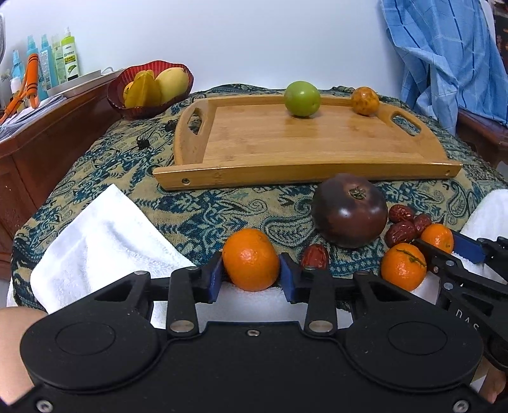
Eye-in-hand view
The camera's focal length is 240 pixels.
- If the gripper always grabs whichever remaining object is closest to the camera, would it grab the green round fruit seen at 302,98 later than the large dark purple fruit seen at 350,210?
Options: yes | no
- yes
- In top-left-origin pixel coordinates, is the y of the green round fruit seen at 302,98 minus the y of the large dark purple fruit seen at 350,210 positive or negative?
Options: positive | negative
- negative
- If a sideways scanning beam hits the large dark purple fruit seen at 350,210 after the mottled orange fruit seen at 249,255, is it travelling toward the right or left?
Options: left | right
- right
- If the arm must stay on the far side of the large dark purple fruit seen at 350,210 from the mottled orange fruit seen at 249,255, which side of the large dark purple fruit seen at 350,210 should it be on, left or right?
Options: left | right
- right
